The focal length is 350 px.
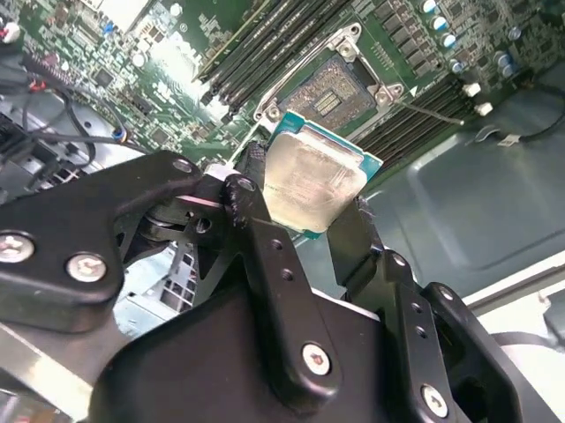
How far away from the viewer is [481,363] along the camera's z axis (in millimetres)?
91

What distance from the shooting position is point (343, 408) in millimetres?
63

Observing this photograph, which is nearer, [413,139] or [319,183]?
[319,183]

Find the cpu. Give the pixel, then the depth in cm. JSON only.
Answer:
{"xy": [312, 181], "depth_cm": 14.4}

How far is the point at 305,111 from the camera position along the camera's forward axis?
275 millimetres

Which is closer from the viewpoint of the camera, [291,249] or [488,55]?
[291,249]

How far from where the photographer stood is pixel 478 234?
0.218 metres

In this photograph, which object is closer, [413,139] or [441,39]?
[441,39]

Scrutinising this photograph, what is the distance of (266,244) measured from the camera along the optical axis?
0.279 feet

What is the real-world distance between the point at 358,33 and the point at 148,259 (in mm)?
225

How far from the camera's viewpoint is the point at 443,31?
0.242 meters

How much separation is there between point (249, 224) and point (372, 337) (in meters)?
0.041

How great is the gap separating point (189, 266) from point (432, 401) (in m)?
0.316

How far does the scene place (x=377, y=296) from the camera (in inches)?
4.08

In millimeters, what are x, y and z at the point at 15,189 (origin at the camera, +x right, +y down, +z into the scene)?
(-182, -14, 237)

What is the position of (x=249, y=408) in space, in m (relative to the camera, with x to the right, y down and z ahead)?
(-0.005, 0.032, 0.056)

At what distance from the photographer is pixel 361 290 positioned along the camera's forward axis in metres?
0.116

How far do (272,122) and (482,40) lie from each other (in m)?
0.161
